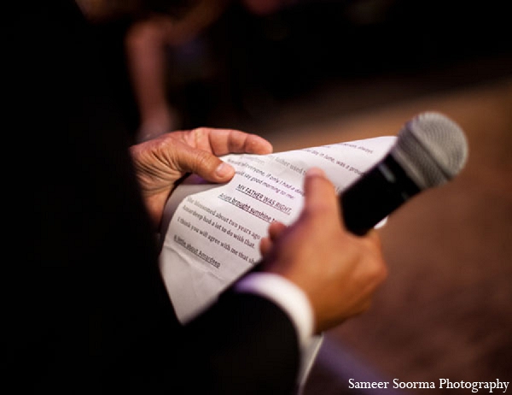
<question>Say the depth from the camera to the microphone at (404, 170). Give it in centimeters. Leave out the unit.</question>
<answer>39</answer>
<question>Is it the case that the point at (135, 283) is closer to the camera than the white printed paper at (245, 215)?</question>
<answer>Yes.</answer>
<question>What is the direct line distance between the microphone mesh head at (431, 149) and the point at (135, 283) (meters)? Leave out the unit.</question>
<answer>0.21</answer>
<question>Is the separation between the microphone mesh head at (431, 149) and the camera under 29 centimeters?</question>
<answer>No.</answer>
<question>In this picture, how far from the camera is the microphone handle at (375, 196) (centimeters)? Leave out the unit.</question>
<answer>40</answer>
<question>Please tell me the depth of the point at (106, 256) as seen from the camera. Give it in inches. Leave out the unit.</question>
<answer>14</answer>
